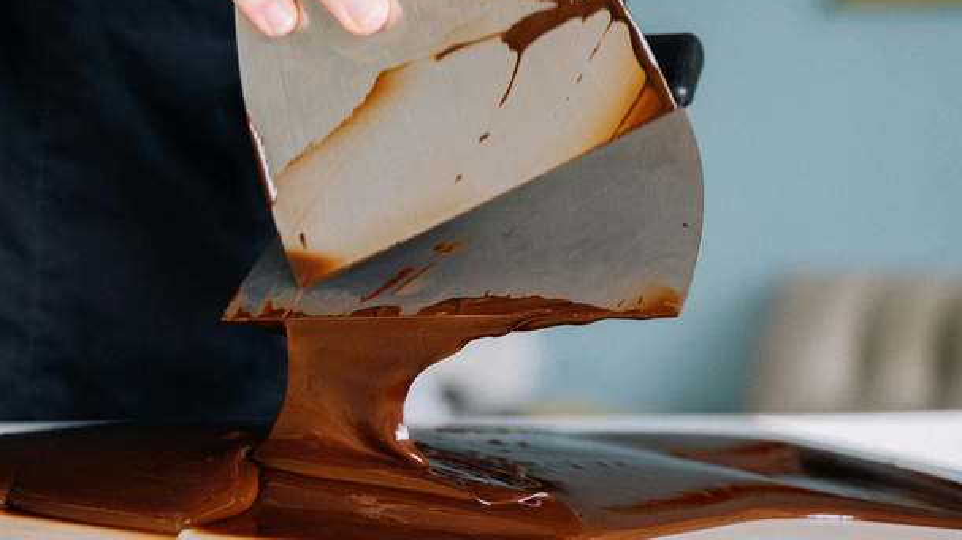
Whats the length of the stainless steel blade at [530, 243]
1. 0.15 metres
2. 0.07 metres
1.

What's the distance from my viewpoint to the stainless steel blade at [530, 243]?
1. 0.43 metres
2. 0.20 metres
1.

